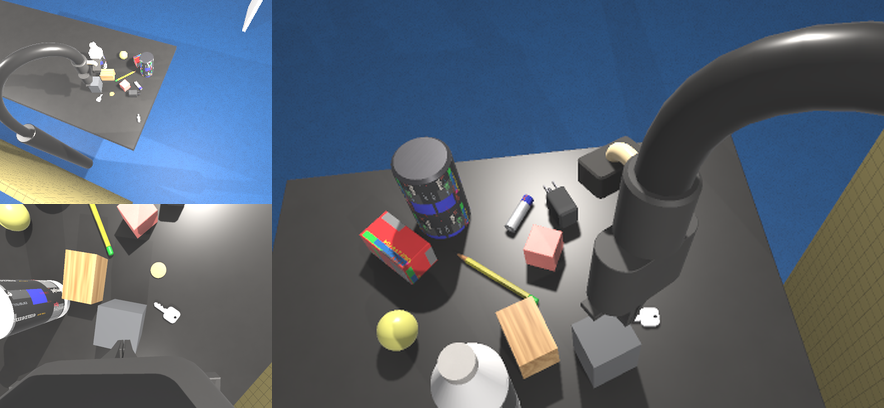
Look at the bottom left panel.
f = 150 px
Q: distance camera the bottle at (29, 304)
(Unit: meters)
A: 0.17
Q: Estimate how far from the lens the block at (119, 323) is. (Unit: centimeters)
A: 17
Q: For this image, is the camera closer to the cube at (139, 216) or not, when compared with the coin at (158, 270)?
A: Yep
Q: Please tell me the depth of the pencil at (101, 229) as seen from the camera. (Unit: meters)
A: 0.21
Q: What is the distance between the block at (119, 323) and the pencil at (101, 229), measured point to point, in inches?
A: 6
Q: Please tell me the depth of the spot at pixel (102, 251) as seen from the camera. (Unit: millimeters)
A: 226
